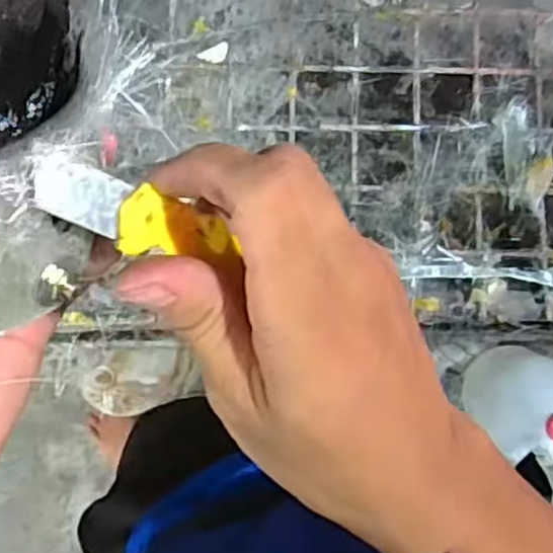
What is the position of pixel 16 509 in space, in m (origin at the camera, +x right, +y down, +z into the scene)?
(-0.448, 0.400, 1.354)

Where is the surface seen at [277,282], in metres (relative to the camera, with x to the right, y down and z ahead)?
(0.001, 0.001, 0.211)

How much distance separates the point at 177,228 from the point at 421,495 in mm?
119

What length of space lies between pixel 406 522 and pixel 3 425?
14.3 cm

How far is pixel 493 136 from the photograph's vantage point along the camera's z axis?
24.13 inches

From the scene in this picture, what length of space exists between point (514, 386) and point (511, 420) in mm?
52

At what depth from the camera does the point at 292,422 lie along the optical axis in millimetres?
226

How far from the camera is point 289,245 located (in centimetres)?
20.7

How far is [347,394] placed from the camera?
0.221 metres

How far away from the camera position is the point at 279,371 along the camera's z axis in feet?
0.727

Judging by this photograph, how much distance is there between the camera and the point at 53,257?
0.764ft

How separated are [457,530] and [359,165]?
423 millimetres

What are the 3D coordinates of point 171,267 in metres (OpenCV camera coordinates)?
(-0.031, -0.003, 0.221)

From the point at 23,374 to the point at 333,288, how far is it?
0.122 m

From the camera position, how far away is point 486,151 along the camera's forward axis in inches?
24.26

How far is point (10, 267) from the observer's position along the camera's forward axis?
8.78 inches

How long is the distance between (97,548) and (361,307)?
0.533m

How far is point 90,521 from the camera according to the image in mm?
696
